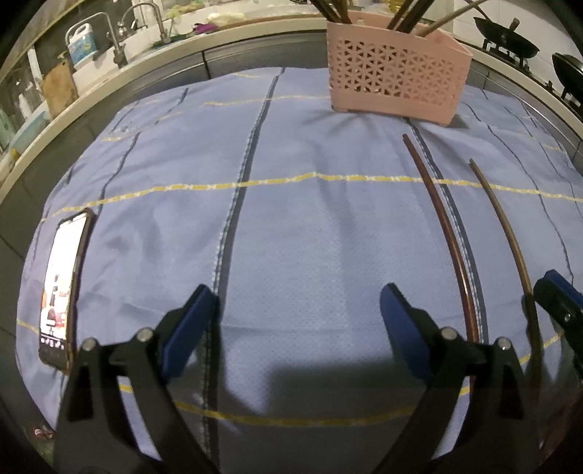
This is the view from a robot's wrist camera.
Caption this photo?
Two dark chopsticks lie on a blue striped cloth in a kitchen, near a pink basket and a phone.

Depth estimate for the pink basket at (395, 86), please. Report lengths in m.
0.184

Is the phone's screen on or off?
On

Distance of the reddish chopstick at (443, 222) from the lens, in m?
0.133

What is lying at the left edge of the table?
It is a smartphone with its screen lit.

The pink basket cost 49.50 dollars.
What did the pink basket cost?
49.50 dollars

